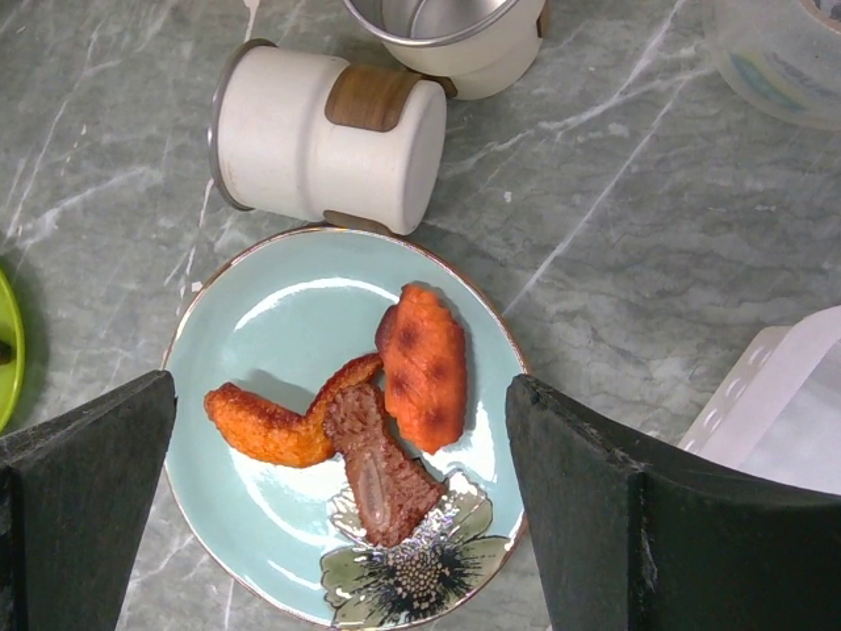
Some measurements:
(1) Of the gripper's right or left sides in the wrist camera view, which one lacks the tape roll at (808, 55)?
Solution: left
(2) Which way should the camera pan to push the light blue plate at (279, 321) further from the centre of the view, right or left?
Solution: right
(3) Suppose a toy car drives from the tape roll at (808, 55) straight to the photo's right side. Does it have to cross the middle of the photo?
Solution: no
